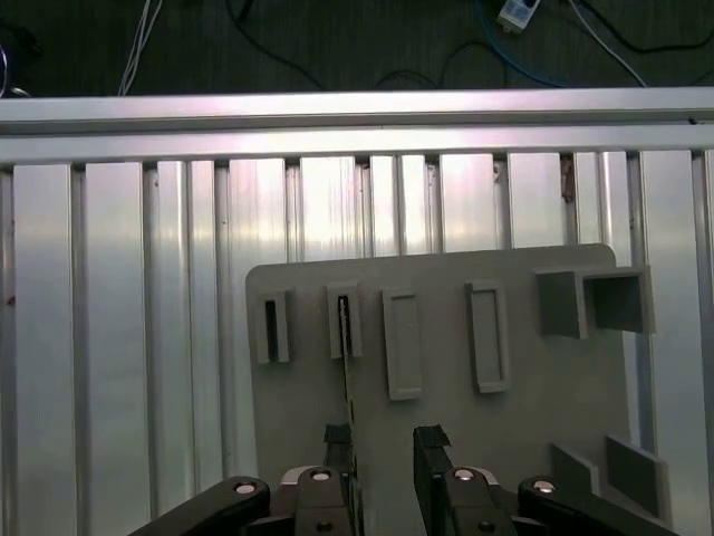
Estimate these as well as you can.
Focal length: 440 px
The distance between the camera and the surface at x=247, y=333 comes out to 25 centimeters.
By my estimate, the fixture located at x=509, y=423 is 24 centimeters from the camera.
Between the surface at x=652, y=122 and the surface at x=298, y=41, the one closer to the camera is the surface at x=652, y=122.
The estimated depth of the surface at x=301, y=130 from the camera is 26 centimeters.
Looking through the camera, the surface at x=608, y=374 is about 25 centimeters away.
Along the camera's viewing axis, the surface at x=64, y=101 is 25 centimeters out.
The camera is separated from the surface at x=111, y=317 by 24 centimeters.
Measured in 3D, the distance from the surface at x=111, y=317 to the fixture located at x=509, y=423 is 23 centimeters.
